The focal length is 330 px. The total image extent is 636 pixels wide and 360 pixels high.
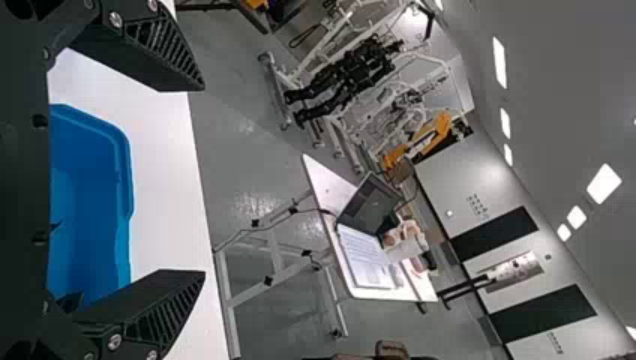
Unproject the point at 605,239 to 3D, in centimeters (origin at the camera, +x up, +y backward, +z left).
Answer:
(-99.1, -526.4, -459.7)

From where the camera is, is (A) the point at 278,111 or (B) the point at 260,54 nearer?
(A) the point at 278,111

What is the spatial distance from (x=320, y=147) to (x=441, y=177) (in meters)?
5.312

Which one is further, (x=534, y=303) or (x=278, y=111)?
(x=534, y=303)

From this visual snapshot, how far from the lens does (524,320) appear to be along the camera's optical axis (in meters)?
7.845

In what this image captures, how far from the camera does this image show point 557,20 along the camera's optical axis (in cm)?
316.9

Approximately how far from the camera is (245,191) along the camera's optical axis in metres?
2.211

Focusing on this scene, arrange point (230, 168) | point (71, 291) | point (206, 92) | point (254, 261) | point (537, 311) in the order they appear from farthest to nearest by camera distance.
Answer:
point (537, 311), point (206, 92), point (230, 168), point (254, 261), point (71, 291)

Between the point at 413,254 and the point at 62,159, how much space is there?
140.4 centimetres

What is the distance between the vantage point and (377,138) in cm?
586.7

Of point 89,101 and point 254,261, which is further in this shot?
point 254,261

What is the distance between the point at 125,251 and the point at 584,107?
463.8 cm

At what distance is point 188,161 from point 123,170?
0.721 ft

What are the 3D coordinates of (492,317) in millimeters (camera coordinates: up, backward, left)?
(-3448, -8023, -4209)

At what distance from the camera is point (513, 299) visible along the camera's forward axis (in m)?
7.911

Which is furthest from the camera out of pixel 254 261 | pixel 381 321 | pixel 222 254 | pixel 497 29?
pixel 497 29

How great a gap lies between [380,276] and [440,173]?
7411 mm

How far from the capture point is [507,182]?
7744 mm

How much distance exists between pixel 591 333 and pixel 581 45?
7.369 meters

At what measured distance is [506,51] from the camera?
15.609 feet

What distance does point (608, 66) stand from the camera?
287.2 cm

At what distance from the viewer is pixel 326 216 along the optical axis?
3.826 feet

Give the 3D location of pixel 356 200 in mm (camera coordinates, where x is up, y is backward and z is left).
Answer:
(-81, -1216, -123)
